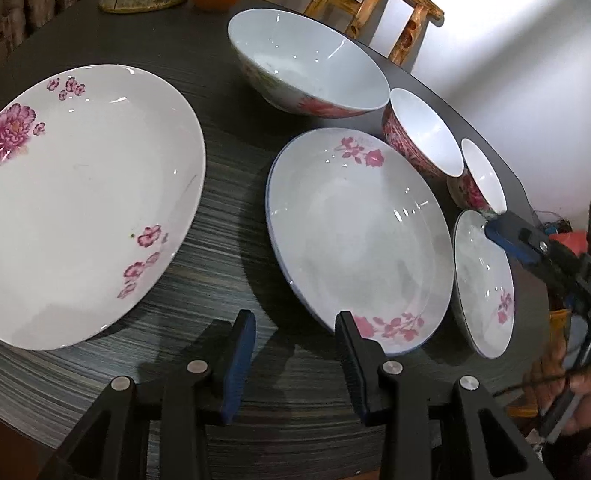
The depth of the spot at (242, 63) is 147 millimeters.
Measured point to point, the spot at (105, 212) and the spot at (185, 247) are 54 millimeters apart.
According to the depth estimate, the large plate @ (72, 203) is 114 millimeters from the camera.
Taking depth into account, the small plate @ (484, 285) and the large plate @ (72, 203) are 402 millimeters apart.
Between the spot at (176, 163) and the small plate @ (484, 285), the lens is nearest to the spot at (176, 163).
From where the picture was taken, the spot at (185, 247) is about 144 millimeters away.
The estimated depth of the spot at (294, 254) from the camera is 149 millimeters.
